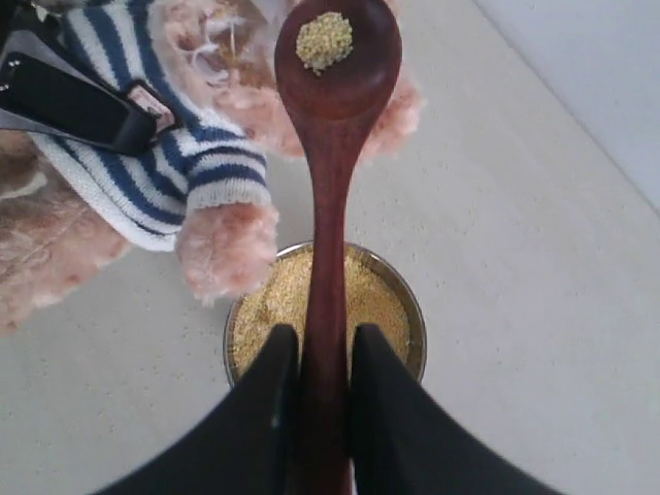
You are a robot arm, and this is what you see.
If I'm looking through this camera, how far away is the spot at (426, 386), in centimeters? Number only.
40.3

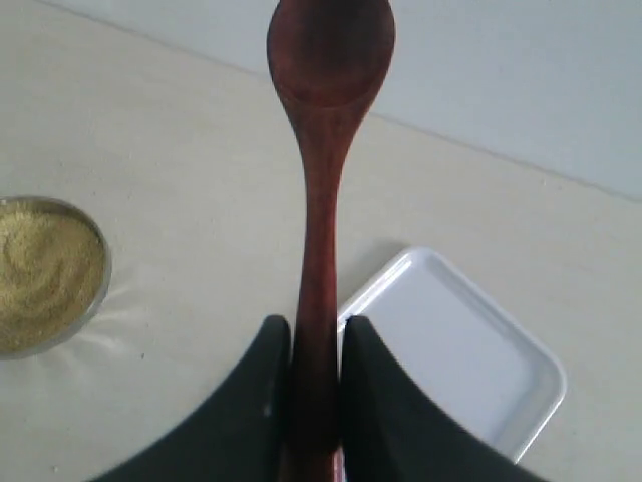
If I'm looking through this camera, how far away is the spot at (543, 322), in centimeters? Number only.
48.7

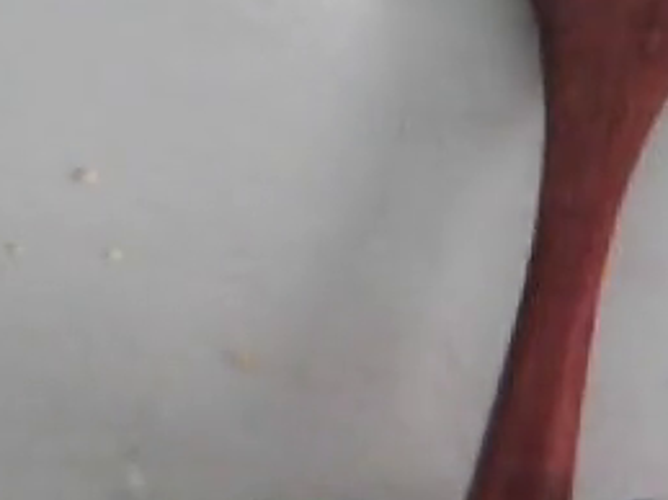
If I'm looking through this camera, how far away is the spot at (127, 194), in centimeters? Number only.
16.1

